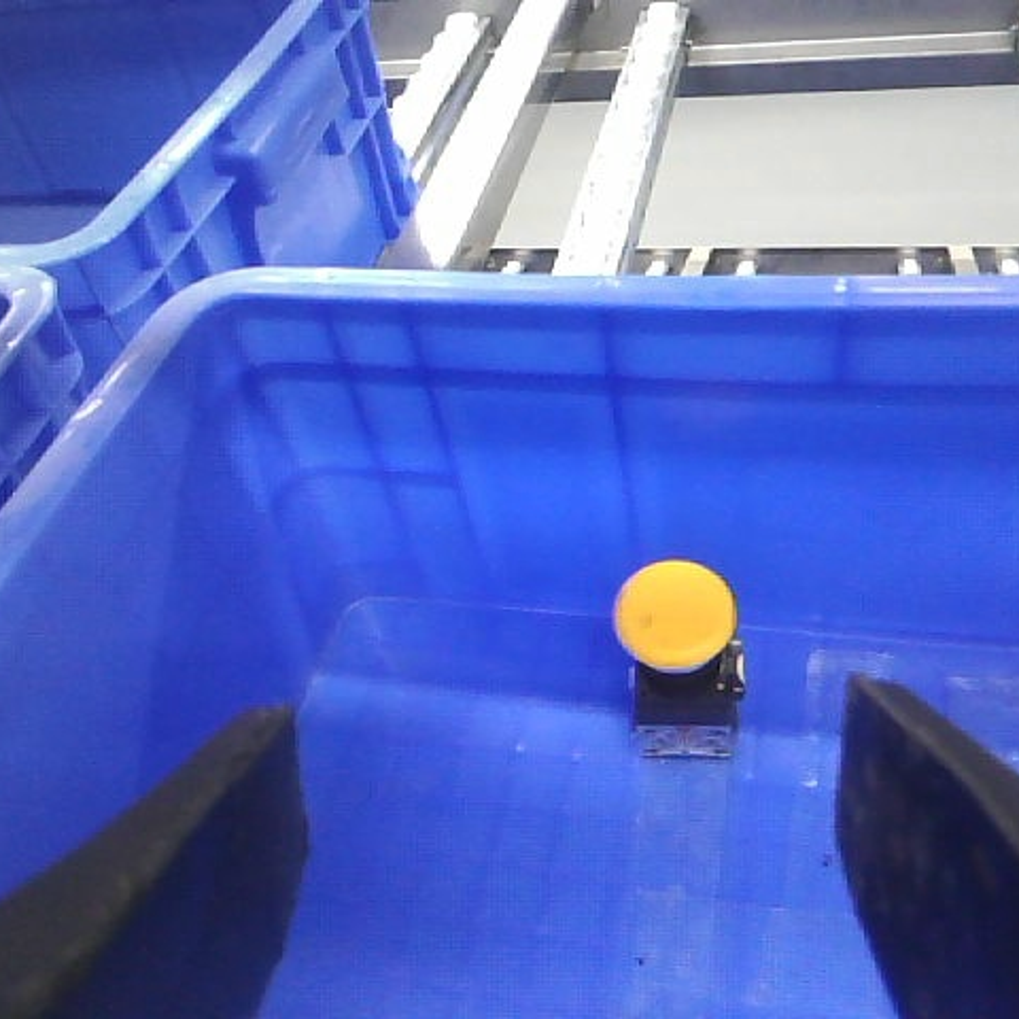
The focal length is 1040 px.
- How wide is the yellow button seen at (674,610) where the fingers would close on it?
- Approximately 38mm.
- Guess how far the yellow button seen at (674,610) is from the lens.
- Approximately 328mm.
